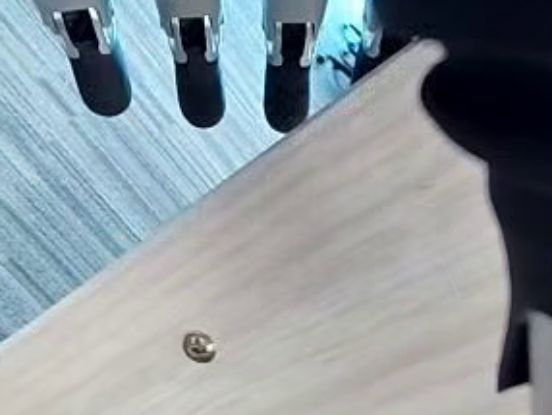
Q1. depth of the spot at <471, 294>
Use millimetres.
A1. 113 mm

Q2. If you stretched a string from the spot at <487, 327> straight to the spot at <317, 193>, how long would it be? Use millimetres.
A2. 42 mm

Q3. How far away from the viewer does the spot at <350, 226> sit? Use millimetres.
A3. 117 mm

